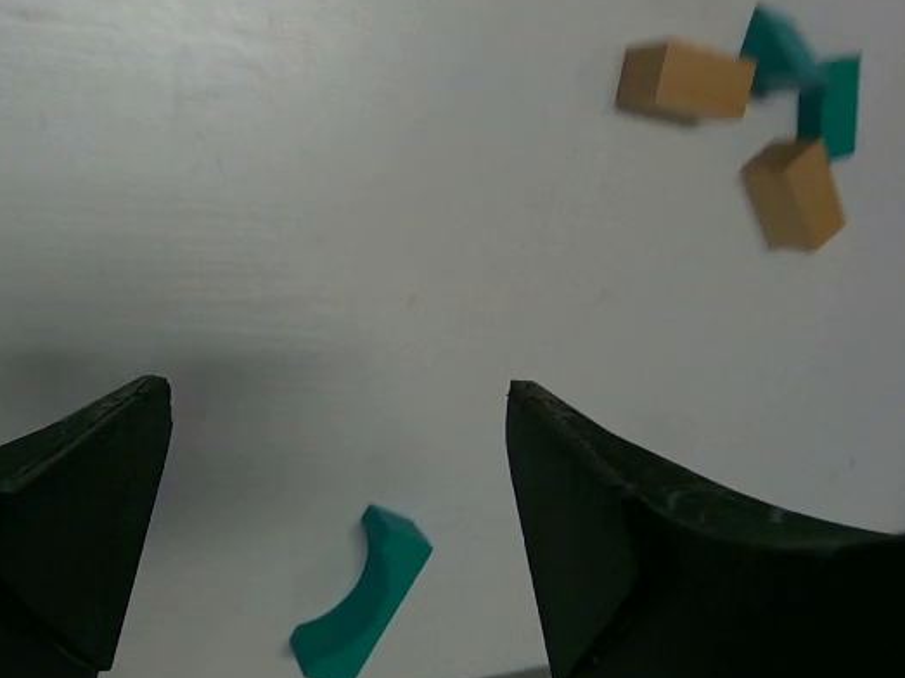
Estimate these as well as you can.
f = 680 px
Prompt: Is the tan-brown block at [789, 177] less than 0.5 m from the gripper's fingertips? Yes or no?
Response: Yes.

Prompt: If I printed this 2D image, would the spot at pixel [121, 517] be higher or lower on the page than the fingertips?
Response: Lower.

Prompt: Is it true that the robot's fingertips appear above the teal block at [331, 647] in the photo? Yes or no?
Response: Yes.

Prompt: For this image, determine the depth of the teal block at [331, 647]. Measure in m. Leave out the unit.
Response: 0.295

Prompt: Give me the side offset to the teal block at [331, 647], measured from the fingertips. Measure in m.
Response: 0.007 left

